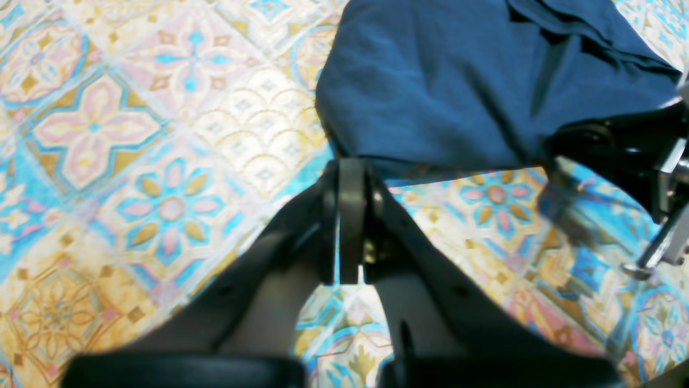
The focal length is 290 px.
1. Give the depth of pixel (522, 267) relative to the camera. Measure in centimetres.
I'd say 22.1 centimetres.
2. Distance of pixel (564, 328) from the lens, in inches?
Depth: 8.3 inches.
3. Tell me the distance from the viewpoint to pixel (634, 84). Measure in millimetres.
Approximately 283 millimetres.
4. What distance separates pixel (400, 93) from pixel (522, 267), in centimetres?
Around 16.2 centimetres, point to point.
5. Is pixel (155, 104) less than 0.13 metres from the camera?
No
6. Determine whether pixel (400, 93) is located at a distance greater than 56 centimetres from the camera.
No
